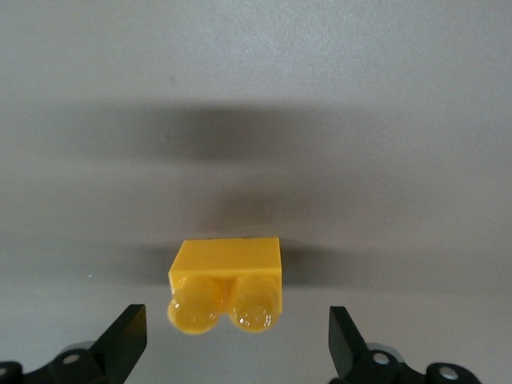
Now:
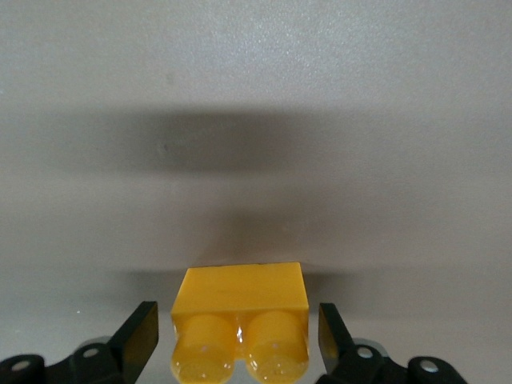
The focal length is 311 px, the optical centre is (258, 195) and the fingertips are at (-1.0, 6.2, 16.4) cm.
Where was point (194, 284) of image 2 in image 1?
[188, 252]
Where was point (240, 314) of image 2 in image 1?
[225, 276]
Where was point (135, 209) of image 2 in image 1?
[140, 188]
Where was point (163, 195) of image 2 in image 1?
[164, 177]
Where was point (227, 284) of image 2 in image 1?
[216, 253]
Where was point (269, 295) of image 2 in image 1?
[250, 262]
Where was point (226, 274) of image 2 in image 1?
[216, 245]
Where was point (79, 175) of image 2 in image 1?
[93, 159]
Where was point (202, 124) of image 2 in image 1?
[199, 118]
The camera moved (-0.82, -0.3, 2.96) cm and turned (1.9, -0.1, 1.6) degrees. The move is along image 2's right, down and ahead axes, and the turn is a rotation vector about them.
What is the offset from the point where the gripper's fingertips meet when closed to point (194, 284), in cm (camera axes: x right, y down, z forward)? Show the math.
In image 1: (188, 252)
Lens distortion: small
Without the rotation = (188, 252) rotated by (-1.9, 0.1, -1.6) degrees = (190, 265)
Parallax in y = 265 − 284 = -19 px
Pixels from centre = 265 − 195 = 70 px
Depth = (focal length × move down − pixels from centre × move ahead) / parallax = (311 × (-0.3) − 70 × 2.96) / (-19) = (-93.3 − 207.2) / (-19) = -300.5 / (-19) = 15.8 cm
Right of the camera = (x − centre x) × depth / focal length = (194 − 258) × 15.8 / 311 = -3.3 cm
Down from the camera = (y − centre y) × depth / focal length = (284 − 195) × 15.8 / 311 = 4.5 cm
Offset = (right, down, depth) − fingertips = (-3.3, 4.5, 15.8) − (-1.0, 6.2, 16.4) = (-2.3, -1.7, -0.6) cm
Between the fingers? maybe
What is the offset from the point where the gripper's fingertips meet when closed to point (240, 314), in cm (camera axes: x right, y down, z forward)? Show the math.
In image 1: (225, 276)
Lens distortion: small
Without the rotation = (225, 276) rotated by (-1.9, 0.1, -1.6) degrees = (228, 288)
Parallax in y = 288 − 314 = -26 px
Pixels from centre = 288 − 195 = 93 px
Depth = (focal length × move down − pixels from centre × move ahead) / parallax = (311 × (-0.3) − 93 × 2.96) / (-26) = (-93.3 − 275.28) / (-26) = -368.58 / (-26) = 14.2 cm
Right of the camera = (x − centre x) × depth / focal length = (240 − 258) × 14.2 / 311 = -0.8 cm
Down from the camera = (y − centre y) × depth / focal length = (314 − 195) × 14.2 / 311 = 5.4 cm
Offset = (right, down, depth) − fingertips = (-0.8, 5.4, 14.2) − (-1.0, 6.2, 16.4) = (0.2, -0.8, -2.2) cm
Between the fingers? yes
